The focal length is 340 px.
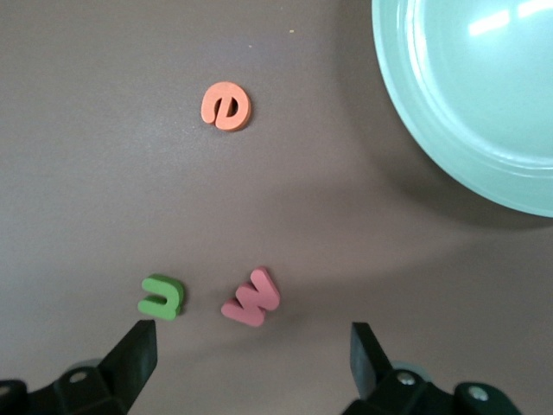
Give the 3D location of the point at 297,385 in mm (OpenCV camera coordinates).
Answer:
(12, 111, 209)

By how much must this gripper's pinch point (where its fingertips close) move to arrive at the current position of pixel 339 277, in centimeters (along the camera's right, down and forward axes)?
(4.6, -1.9, 3.2)

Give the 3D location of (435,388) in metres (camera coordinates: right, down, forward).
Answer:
(0.050, 0.058, 0.107)

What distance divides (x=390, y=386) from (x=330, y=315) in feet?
0.32

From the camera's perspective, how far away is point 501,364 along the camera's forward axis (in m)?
0.20

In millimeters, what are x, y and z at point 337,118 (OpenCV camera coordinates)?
(32, -49, 182)

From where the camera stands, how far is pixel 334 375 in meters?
0.21

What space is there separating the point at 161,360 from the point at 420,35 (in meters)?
0.24

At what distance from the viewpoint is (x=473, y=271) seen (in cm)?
18.9

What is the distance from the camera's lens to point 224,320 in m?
0.21

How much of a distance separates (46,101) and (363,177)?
0.19m

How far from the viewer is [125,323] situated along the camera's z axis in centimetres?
21.2

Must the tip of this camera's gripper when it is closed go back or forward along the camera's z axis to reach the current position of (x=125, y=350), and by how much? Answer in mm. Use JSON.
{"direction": "back", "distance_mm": 41}

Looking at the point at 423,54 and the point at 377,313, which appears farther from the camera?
the point at 377,313

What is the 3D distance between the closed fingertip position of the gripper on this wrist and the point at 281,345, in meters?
0.05

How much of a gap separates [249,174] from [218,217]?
32 mm

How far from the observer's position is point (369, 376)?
0.391ft

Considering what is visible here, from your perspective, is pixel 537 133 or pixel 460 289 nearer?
pixel 537 133

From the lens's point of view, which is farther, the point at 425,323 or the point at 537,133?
the point at 425,323

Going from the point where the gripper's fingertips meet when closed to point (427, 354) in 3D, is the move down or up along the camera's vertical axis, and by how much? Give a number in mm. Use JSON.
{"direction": "down", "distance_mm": 28}

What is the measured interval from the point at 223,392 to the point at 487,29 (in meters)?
0.25

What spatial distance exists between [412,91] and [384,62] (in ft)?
0.07

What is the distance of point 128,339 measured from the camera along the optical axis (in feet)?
0.43

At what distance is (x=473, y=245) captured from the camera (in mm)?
186

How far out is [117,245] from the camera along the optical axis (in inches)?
8.05
